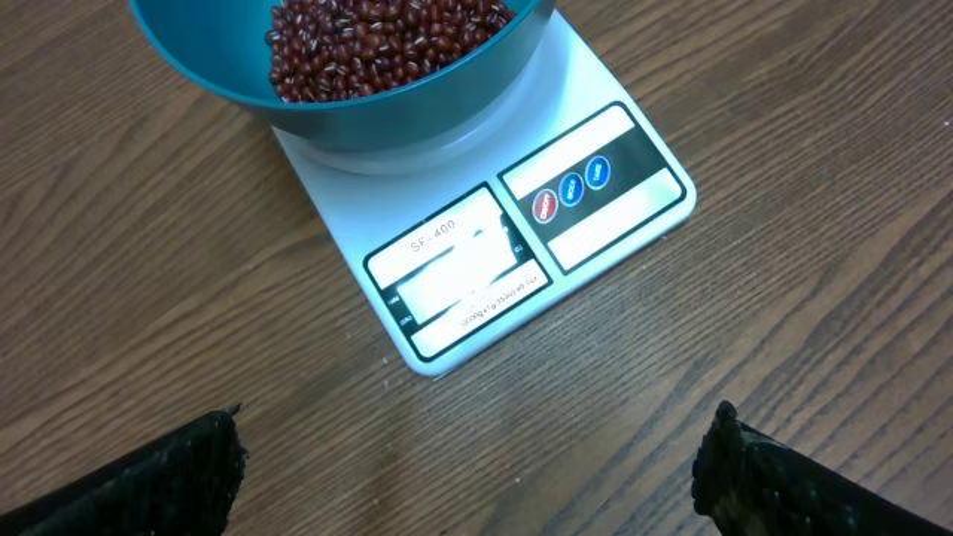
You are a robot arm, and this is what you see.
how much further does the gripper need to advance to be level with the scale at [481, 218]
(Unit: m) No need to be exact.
0.14 m
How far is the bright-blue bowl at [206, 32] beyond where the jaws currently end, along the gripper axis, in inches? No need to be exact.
6 in
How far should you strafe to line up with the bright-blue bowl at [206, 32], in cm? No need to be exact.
11 cm left
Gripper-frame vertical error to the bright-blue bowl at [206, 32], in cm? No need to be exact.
7 cm up
